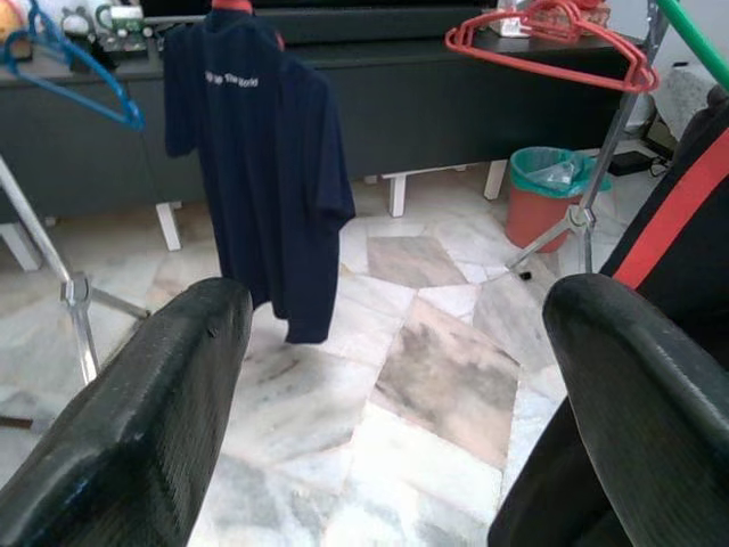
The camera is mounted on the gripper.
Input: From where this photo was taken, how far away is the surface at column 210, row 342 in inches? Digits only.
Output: 3.0
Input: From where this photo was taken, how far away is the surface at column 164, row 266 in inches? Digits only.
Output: 52.9
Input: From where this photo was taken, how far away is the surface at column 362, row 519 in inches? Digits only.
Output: 32.8
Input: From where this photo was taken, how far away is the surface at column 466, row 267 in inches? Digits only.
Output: 54.7
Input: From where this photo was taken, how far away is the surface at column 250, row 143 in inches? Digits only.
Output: 28.0
